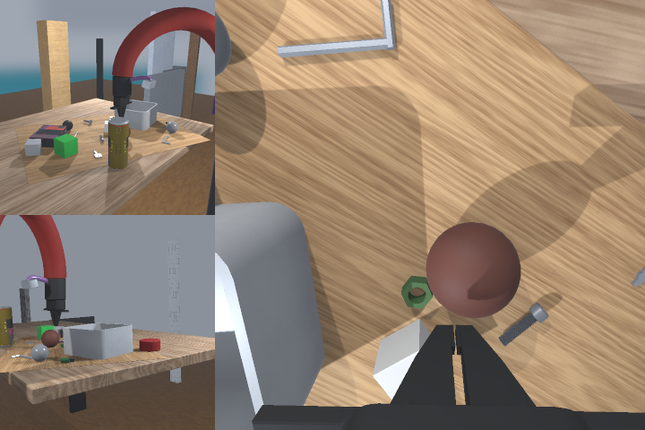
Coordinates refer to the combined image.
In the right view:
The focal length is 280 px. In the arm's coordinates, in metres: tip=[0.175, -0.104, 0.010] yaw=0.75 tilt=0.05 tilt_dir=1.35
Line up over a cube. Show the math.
Cube: at (399, 355)
Going straight down, the gripper lands at: (450, 306)
Error right in the image ≈ -0.032 m
Error up in the image ≈ -0.049 m
Image right, in the arm's axes = (cos(yaw), sin(yaw)) = (cos(0.75), sin(0.75)) = (0.732, 0.682)
Image up, in the arm's axes = (-sin(yaw), cos(yaw)) = (-0.682, 0.732)
Move = error right × image right + error up × image up = -0.032 × (0.732, 0.682) + (-0.049) × (-0.682, 0.732) = (0.010, -0.058) m
Target = tip + move = (0.175, -0.104) + (0.010, -0.058) = (0.185, -0.162) m
Length of the move = √(0.010² + (-0.058)²) = 0.059 m
Lined up before moving (within 0.02 m)? 0.059 ≥ 0.02, so no
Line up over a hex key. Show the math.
Hex key: at (350, 44)
Going straight down, the gripper lands at: (450, 306)
Error right in the image ≈ -0.057 m
Error up in the image ≈ 0.141 m
Image right, in the arm's axes = (cos(yaw), sin(yaw)) = (cos(0.75), sin(0.75)) = (0.732, 0.682)
Image up, in the arm's axes = (-sin(yaw), cos(yaw)) = (-0.682, 0.732)
Move = error right × image right + error up × image up = -0.057 × (0.732, 0.682) + 0.141 × (-0.682, 0.732) = (-0.138, 0.064) m
Target = tip + move = (0.175, -0.104) + (-0.138, 0.064) = (0.037, -0.040) m
Length of the move = √((-0.138)² + 0.064²) = 0.152 m
Lined up before moving (within 0.02 m)? 0.152 ≥ 0.02, so no
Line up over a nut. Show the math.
Nut: at (416, 299)
Going straight down, the gripper lands at: (450, 306)
Error right in the image ≈ -0.020 m
Error up in the image ≈ -0.023 m (as if seen from straight overhead; perspective puts the point's pixel above the landing spot)
Image right, in the arm's axes = (cos(yaw), sin(yaw)) = (cos(0.75), sin(0.75)) = (0.732, 0.682)
Image up, in the arm's axes = (-sin(yaw), cos(yaw)) = (-0.682, 0.732)
Move = error right × image right + error up × image up = -0.020 × (0.732, 0.682) + (-0.023) × (-0.682, 0.732) = (0.001, -0.030) m
Target = tip + move = (0.175, -0.104) + (0.001, -0.030) = (0.176, -0.134) m
Length of the move = √(0.001² + (-0.030)²) = 0.030 m
Lined up before moving (within 0.02 m)? 0.030 ≥ 0.02, so no
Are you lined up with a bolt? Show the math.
Bolt: at (524, 323)
Going straight down, the gripper lands at: (450, 306)
Error right in the image ≈ 0.059 m
Error up in the image ≈ -0.041 m
Image right, in the arm's axes = (cos(yaw), sin(yaw)) = (cos(0.75), sin(0.75)) = (0.732, 0.682)
Image up, in the arm's axes = (-sin(yaw), cos(yaw)) = (-0.682, 0.732)
Move = error right × image right + error up × image up = 0.059 × (0.732, 0.682) + (-0.041) × (-0.682, 0.732) = (0.071, 0.010) m
Target = tip + move = (0.175, -0.104) + (0.071, 0.010) = (0.246, -0.094) m
Length of the move = √(0.071² + 0.010²) = 0.072 m
Lined up (within 0.02 m)? 0.072 ≥ 0.02, so no
